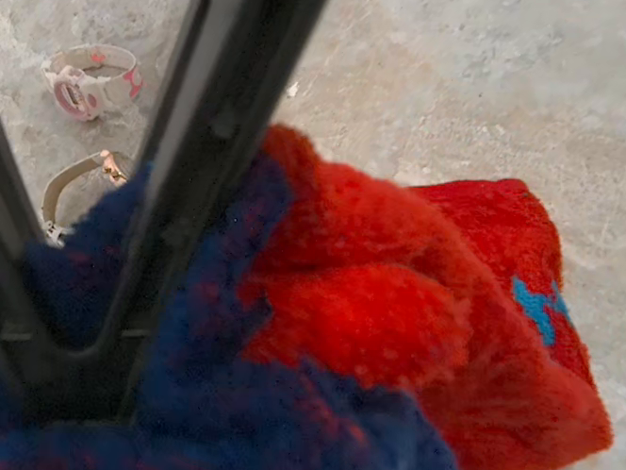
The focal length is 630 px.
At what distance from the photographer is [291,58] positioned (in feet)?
0.22

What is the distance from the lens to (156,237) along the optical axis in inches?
2.93

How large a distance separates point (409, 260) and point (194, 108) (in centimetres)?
4.3

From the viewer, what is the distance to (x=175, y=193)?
0.237 feet

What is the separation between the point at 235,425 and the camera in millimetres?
76

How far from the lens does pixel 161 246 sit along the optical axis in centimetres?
7.5

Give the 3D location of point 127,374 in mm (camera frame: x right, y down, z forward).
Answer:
(-25, 17, 81)

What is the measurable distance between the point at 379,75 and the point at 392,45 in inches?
0.65

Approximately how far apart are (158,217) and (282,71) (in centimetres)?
2.1

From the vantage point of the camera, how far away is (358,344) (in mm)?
84

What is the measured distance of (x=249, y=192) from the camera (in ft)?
0.25

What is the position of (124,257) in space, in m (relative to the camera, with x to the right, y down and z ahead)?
(-0.024, 0.003, 0.076)

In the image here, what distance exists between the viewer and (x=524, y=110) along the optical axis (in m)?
0.28

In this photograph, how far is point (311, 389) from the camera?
7.8 cm

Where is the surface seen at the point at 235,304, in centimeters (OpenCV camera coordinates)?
(-1.0, 0.8, 7.7)

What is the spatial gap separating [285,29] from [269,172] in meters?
0.02
